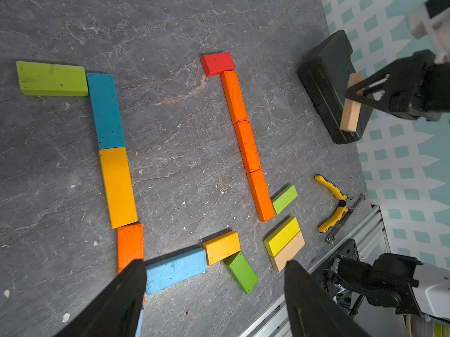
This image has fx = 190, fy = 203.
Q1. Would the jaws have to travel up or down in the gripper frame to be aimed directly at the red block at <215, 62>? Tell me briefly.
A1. Move the gripper up.

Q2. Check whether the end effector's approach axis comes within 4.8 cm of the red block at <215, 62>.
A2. no

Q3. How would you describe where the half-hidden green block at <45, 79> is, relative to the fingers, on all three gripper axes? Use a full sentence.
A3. To touch the half-hidden green block at <45, 79>, the robot must shift its gripper 18.5 cm left, 7.2 cm up and 16.2 cm forward.

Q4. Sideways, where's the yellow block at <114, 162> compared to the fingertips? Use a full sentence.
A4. Seen from the wrist camera, the yellow block at <114, 162> is offset from the fingertips by 12.1 cm left.

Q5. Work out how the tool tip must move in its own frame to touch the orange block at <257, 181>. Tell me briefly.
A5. Shift 8.1 cm right, 9.5 cm down and 23.5 cm forward.

